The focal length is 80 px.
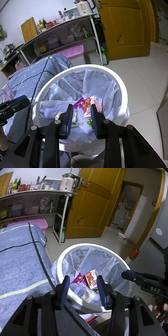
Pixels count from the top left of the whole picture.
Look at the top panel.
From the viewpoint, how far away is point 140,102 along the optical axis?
58.2 centimetres

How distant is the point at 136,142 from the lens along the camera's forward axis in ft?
0.150

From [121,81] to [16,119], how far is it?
12.60 inches

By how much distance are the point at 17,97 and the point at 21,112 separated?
113 millimetres

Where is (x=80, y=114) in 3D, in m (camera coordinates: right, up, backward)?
(-0.013, -0.107, -0.270)

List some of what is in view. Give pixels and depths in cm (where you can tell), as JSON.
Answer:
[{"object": "red carton", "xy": [89, 107]}, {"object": "white sponge", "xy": [81, 116], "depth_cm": 26.2}, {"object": "white bin", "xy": [50, 82], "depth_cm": 25.0}, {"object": "purple wrapper", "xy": [79, 103], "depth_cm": 30.1}]

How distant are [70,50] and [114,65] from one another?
2.103 feet

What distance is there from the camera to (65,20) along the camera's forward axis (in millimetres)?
860

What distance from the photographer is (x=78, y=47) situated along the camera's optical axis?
992mm

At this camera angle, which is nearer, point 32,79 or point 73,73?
point 73,73

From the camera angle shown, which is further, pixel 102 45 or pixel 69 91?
pixel 102 45

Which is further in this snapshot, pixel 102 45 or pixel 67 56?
pixel 102 45

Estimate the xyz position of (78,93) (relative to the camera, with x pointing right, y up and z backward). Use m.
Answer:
(-0.023, -0.040, -0.326)

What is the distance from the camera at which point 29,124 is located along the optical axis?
6.03 inches

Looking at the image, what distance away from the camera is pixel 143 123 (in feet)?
1.460

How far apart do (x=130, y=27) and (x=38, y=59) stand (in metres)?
1.542

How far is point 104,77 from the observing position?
22.8 centimetres

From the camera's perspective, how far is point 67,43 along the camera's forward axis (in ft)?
3.476
